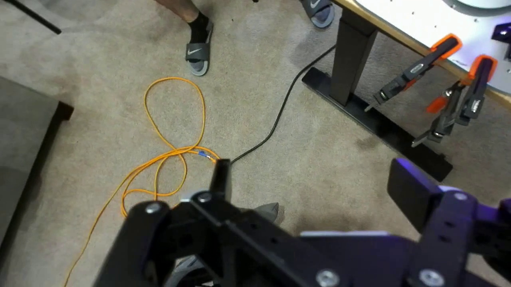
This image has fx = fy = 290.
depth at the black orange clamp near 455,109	478 mm
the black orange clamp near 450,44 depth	425 mm
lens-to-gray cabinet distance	1239 mm
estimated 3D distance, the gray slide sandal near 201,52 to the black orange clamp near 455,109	1128 mm
